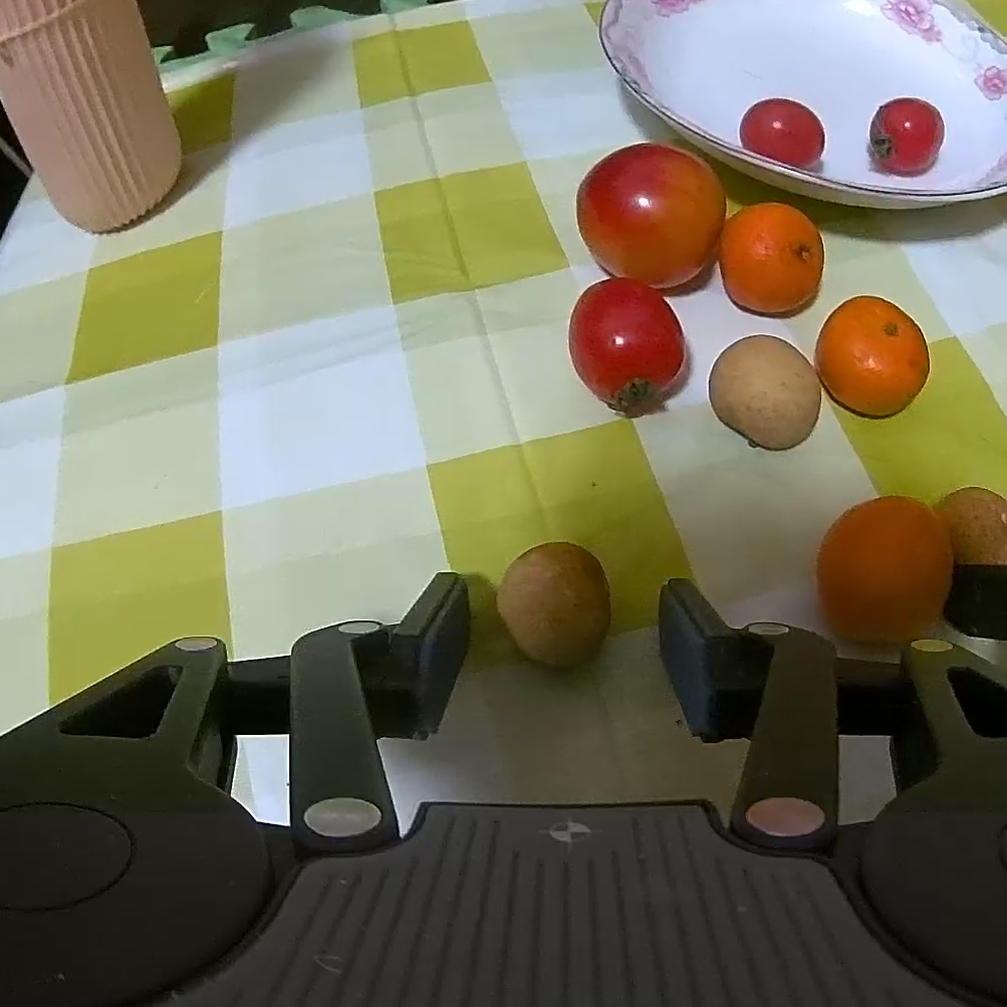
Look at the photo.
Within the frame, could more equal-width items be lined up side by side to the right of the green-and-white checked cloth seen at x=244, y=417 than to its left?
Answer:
yes
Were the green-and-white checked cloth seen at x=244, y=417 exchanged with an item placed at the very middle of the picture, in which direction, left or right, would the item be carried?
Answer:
left
